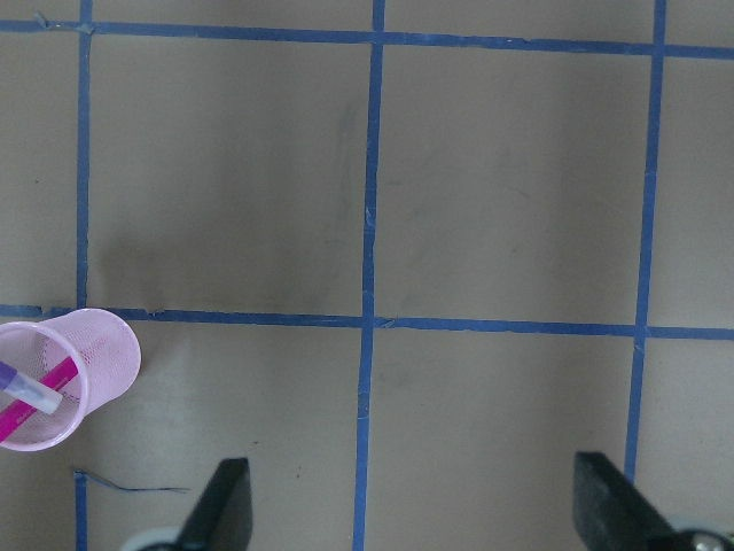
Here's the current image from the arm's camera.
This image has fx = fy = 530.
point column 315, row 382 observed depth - 47 cm
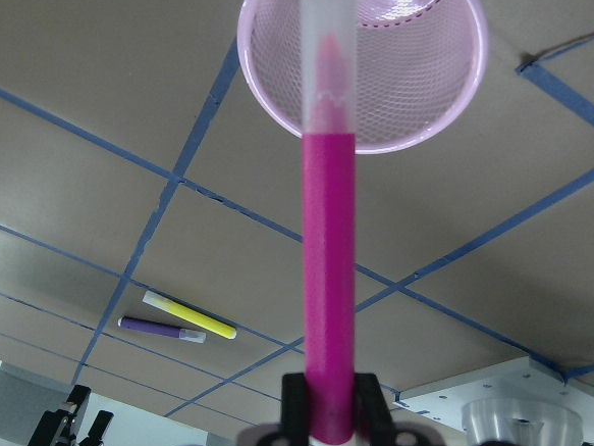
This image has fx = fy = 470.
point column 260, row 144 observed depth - 36 cm
